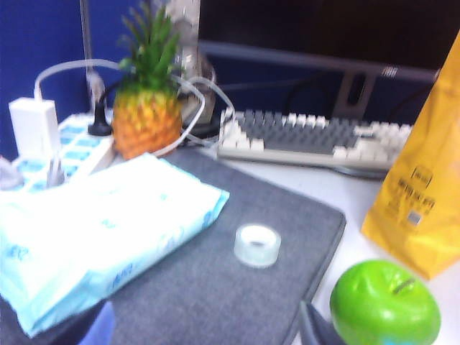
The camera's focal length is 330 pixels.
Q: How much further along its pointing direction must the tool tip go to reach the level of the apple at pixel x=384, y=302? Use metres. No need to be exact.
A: 0.10 m.
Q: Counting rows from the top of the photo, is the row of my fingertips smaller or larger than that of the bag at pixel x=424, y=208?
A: Larger.
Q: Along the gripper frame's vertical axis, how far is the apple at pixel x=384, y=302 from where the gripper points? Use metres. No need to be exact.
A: 0.12 m down.
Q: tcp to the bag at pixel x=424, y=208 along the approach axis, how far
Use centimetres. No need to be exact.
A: 21 cm.
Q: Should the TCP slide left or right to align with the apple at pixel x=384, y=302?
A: Right.
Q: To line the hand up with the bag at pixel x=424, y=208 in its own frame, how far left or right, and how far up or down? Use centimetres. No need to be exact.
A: 20 cm right, 11 cm down.
